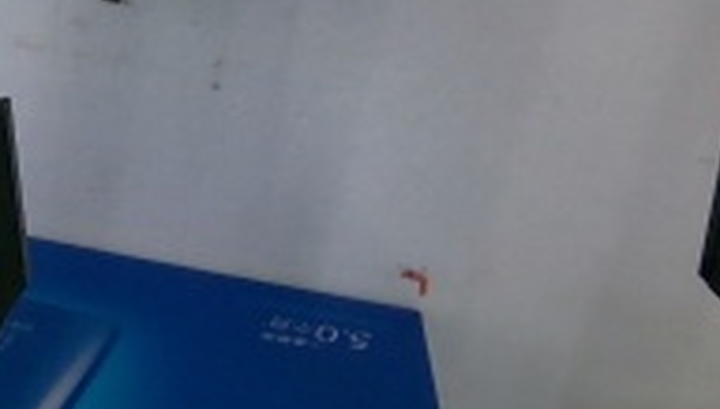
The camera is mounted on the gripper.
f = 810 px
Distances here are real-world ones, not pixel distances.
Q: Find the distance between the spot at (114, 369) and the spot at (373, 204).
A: 9.8 cm
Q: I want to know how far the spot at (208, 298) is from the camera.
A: 25.4 cm
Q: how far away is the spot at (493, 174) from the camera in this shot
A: 26.4 cm
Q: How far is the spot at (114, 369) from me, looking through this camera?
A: 20.8 cm
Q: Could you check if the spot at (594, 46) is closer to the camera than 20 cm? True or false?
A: false
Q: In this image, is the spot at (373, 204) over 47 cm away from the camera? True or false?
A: false
